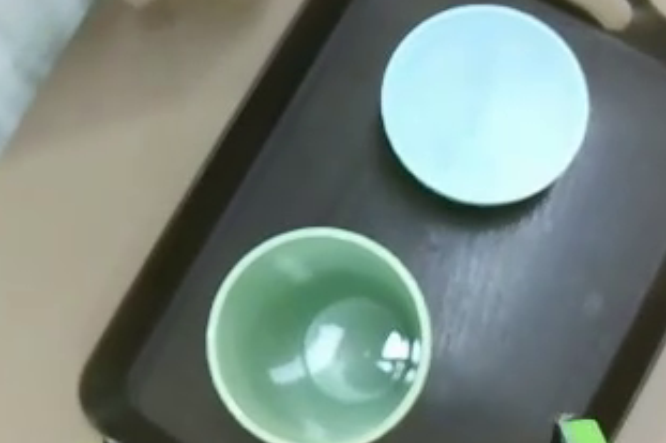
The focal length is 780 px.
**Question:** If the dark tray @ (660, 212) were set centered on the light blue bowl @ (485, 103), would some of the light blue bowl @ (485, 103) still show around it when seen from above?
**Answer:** No

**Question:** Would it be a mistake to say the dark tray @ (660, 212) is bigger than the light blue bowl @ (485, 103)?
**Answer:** No

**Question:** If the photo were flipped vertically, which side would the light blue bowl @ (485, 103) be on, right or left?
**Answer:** Right

